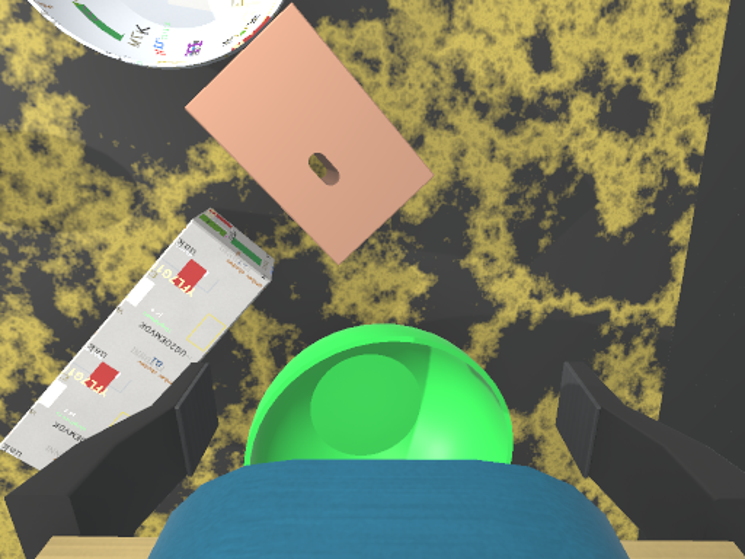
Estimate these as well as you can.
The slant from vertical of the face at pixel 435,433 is 49 degrees.
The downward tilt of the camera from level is 73 degrees.
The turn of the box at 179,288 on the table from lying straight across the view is 47 degrees.
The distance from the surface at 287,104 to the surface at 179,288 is 3.3 inches.
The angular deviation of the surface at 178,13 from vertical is 90 degrees.
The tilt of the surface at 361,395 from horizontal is 0 degrees.
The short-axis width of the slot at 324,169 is 0.3 inches.
